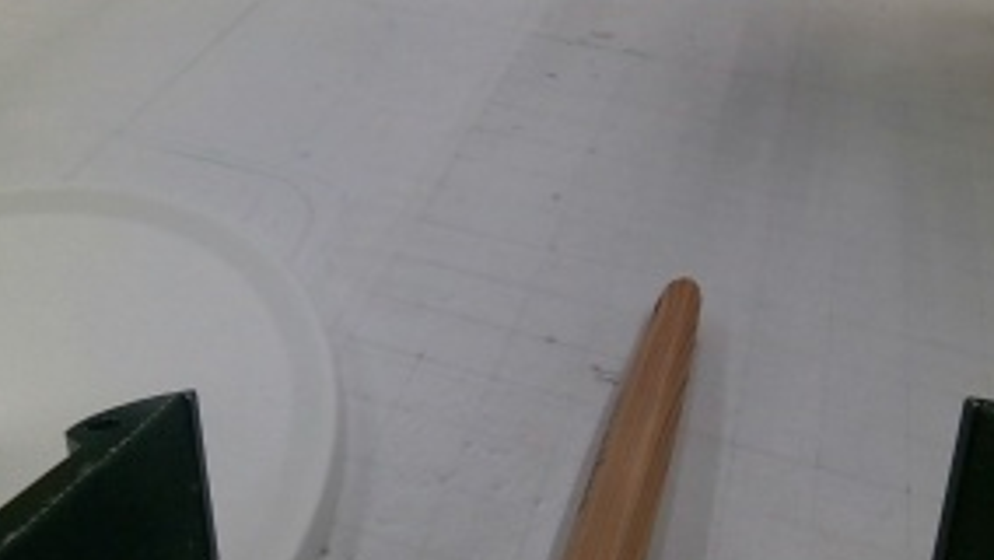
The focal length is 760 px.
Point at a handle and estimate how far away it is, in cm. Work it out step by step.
Position in the image: (631, 463)
Opposite edges: (598, 462), (662, 482)
Apparent size = sqrt((662 - 598)^2 + (482 - 462)^2) = 67 px
Physical size ≈ 1.6 cm
Distance from the camera = focal length * physical size / apparent size = 760 * 1.6 / 67 = 18.1 cm
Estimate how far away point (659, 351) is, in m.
0.211
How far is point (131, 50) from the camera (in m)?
0.337
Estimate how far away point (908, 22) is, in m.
0.374
